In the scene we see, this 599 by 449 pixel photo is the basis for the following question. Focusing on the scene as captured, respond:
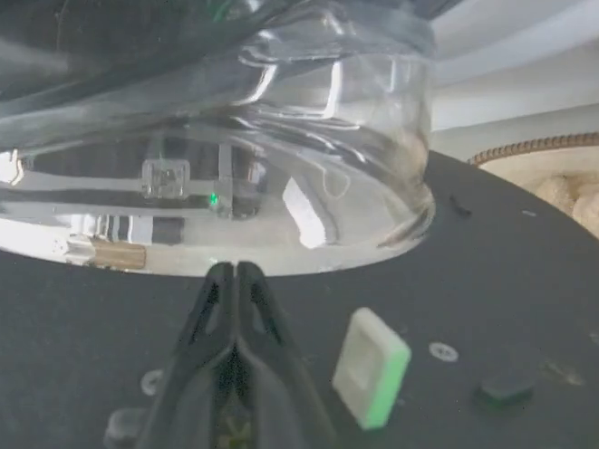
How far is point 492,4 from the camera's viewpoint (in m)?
0.303

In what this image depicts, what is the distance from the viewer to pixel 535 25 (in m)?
0.318

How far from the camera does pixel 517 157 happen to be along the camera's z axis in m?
0.462

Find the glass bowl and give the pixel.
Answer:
(154, 119)

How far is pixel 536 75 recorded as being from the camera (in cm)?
40.9

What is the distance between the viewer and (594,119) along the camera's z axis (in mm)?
410

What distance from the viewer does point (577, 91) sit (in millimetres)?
425

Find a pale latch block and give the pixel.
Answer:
(371, 367)
